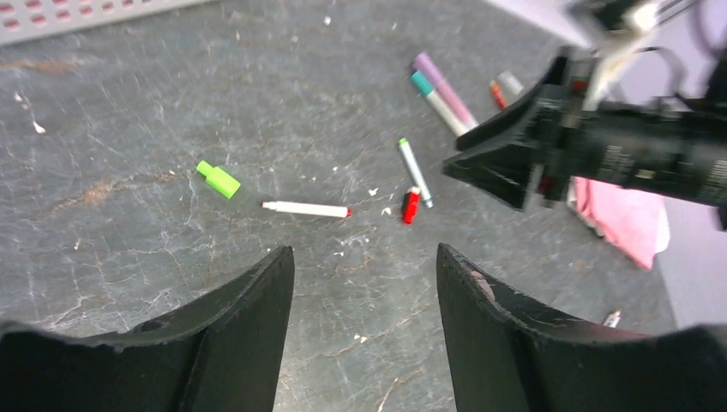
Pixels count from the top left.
Using depth, how far is the spot at (224, 164) from the spot at (542, 211)? Measure in millimetres. No need to be exact. Digits only.
Answer: 427
Check: the spot at (542, 211) nearer than 300 mm to camera? Yes or no?
Answer: no
Which one's further back, the spot at (463, 281) or the spot at (224, 164)?
Answer: spot at (224, 164)
I'd like to know which is nearer the camera: the spot at (700, 234) or the spot at (406, 129).
Answer: spot at (406, 129)
What distance is the spot at (300, 288) from the camera at? Measure in millimetres. No need to be exact. Digits only.
Answer: 315
Estimate the distance between the camera and the spot at (170, 81). Measure in millimetres. No need to be exact. Digits only.
Answer: 306
Distance from the spot at (170, 81) to the spot at (700, 234)? Measure in millimetres. No need to be exact. Digits only.
Answer: 841
How far from the spot at (300, 288) is the spot at (406, 129)? Measure in millimetres. No need to be exact. Digits only.
Answer: 222
